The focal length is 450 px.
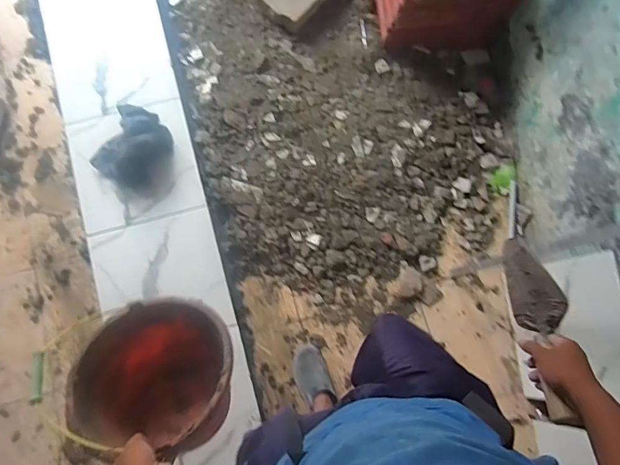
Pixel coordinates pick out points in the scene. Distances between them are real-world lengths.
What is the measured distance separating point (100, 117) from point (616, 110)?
5.023ft

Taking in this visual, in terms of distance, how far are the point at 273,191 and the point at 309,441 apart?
104.9 cm

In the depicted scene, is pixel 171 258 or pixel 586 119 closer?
pixel 586 119

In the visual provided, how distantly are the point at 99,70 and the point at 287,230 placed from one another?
2.894 feet

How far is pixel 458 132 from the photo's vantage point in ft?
5.317

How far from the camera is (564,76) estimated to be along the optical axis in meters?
1.350

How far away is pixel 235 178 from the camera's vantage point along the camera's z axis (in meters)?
1.566

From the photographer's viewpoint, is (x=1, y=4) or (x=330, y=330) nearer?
(x=330, y=330)

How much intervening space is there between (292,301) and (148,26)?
3.765 ft

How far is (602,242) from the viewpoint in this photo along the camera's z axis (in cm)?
122.9

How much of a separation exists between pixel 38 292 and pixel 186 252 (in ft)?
1.697

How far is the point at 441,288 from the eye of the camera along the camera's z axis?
1.556m

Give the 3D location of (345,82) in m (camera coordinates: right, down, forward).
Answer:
(0.130, -0.560, 1.692)

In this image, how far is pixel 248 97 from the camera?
1.638 m

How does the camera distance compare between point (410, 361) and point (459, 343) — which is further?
point (459, 343)

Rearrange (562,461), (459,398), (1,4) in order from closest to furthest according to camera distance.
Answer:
(459,398) < (562,461) < (1,4)

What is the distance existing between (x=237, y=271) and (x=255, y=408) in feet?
1.440

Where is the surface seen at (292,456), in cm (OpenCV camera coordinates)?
(-2.3, 28.7, 57.9)

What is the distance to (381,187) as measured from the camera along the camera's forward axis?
1.585 meters

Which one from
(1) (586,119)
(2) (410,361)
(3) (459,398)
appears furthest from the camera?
(1) (586,119)

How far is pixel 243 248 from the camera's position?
1.530 m

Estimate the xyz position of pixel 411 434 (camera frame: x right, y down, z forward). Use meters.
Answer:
(0.095, 0.189, 0.426)

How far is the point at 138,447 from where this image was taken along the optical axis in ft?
2.032
